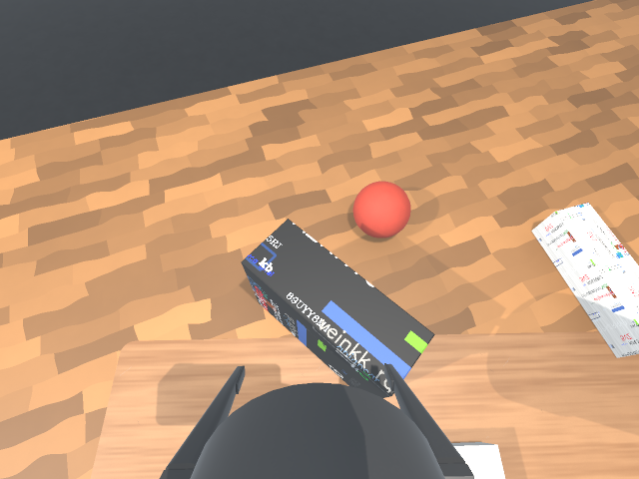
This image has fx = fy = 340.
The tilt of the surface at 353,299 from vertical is 90 deg.
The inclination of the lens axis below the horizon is 63 deg.
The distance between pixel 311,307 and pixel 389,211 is 135 mm.
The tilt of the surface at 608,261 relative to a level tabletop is 0 deg.
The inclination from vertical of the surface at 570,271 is 0 deg.
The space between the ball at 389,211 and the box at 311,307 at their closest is 69 mm.
